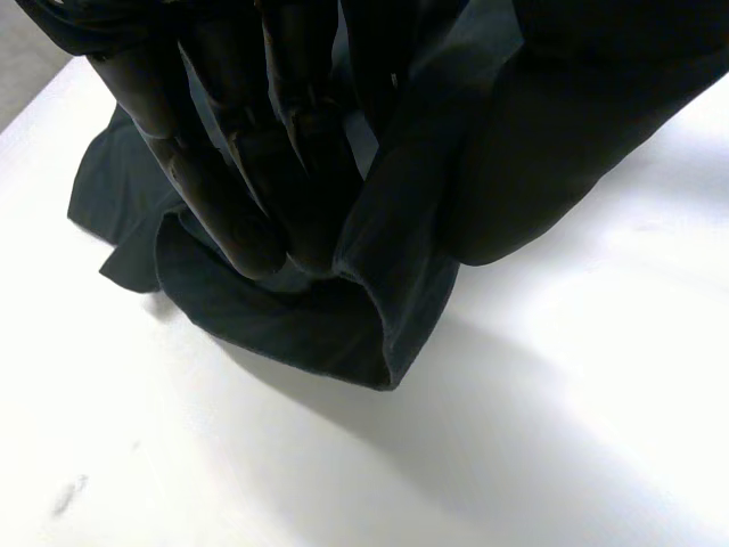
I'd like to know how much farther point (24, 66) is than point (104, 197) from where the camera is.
The extra depth of point (24, 66) over point (104, 197) is 16.9 centimetres.

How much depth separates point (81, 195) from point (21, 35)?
Along the optical axis, point (21, 35) is offset behind point (81, 195) by 13.8 centimetres.

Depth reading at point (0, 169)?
The photo places point (0, 169) at a depth of 57.1 centimetres.

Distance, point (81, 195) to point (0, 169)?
Taking depth into account, point (81, 195) and point (0, 169) are 20.7 centimetres apart.

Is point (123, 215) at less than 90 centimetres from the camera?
yes

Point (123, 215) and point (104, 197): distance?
A straight line from point (123, 215) to point (104, 197) would be 4.4 centimetres long.

